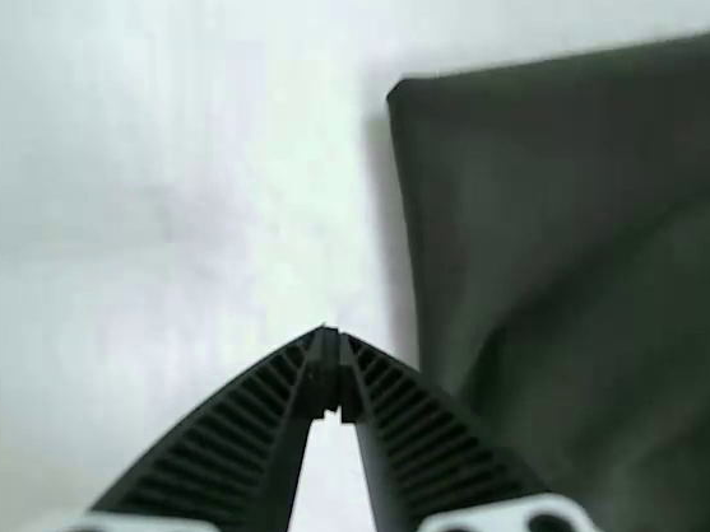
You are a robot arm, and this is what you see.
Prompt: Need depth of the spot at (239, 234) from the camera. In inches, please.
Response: about 7 in

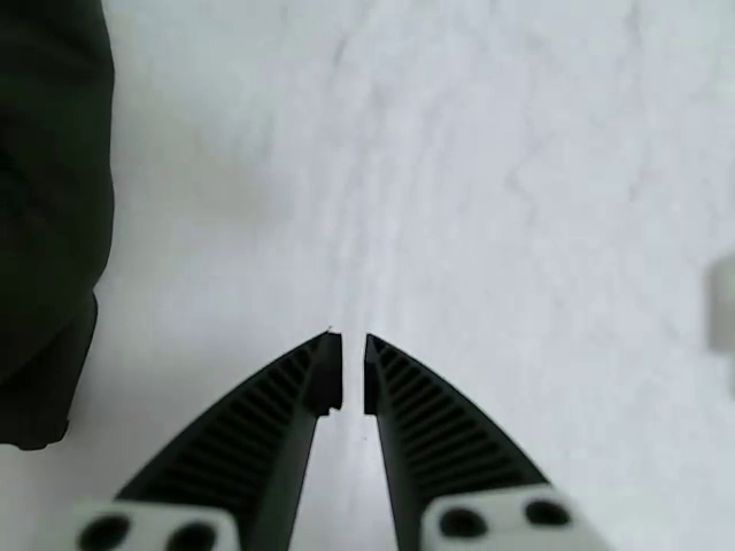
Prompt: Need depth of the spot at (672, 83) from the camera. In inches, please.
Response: about 6 in

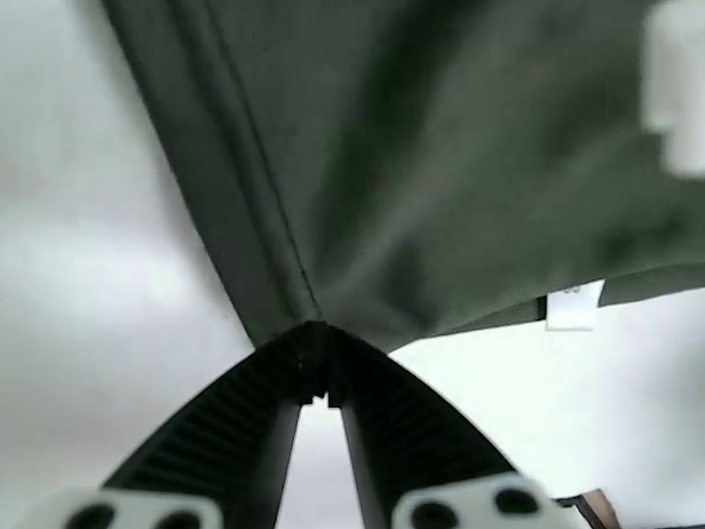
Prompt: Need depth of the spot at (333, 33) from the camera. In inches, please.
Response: about 4 in

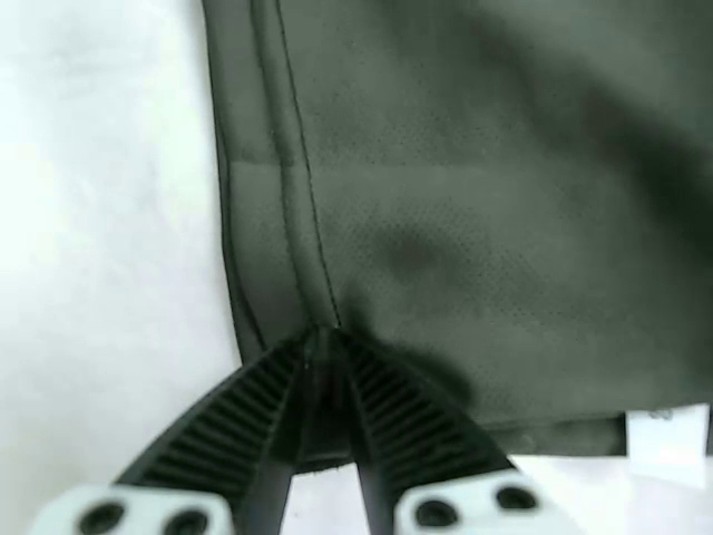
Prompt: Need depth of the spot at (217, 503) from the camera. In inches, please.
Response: about 3 in

